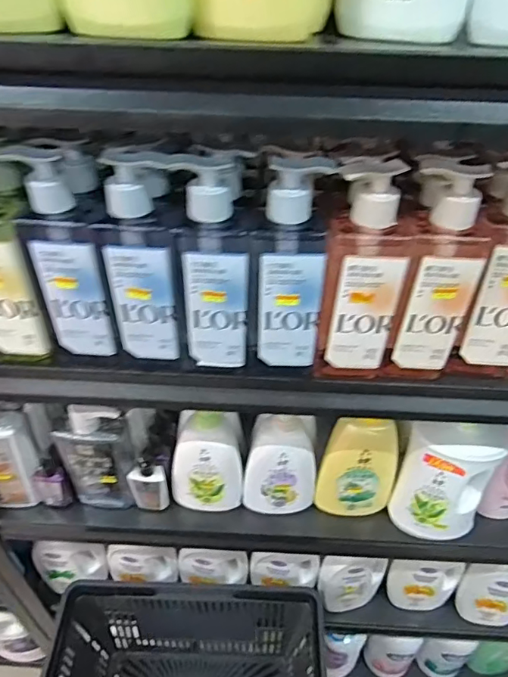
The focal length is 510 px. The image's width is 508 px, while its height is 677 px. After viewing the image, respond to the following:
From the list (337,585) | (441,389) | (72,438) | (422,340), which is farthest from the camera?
(337,585)

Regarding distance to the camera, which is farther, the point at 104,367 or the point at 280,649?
the point at 280,649

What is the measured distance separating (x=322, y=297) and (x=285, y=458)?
0.314 m

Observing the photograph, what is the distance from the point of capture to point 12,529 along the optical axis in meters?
0.813

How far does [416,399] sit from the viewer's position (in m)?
0.579

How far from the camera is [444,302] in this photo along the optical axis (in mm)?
482

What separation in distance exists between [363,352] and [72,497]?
54.6 cm

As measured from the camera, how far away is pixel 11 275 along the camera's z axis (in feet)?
1.585

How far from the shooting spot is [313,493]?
787mm

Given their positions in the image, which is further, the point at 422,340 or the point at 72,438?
the point at 72,438

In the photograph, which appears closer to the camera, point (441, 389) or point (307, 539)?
point (441, 389)

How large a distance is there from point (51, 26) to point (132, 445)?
1.757 ft

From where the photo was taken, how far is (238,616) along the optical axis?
1.082 meters

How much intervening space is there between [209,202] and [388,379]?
0.880 ft

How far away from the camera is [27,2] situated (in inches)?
14.25

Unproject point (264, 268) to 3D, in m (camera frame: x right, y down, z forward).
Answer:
(0.009, -0.061, 0.466)

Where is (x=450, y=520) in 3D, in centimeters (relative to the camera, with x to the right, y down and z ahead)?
(28.5, 26.7, 73.1)

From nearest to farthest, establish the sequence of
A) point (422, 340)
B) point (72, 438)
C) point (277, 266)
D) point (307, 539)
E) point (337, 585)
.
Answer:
point (277, 266), point (422, 340), point (72, 438), point (307, 539), point (337, 585)

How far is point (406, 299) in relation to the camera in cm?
48.4

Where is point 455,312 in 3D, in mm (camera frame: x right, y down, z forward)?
(191, -22, 491)

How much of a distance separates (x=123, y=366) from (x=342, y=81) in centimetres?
34.3

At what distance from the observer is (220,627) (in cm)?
107.5

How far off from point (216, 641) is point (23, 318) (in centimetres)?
88.5
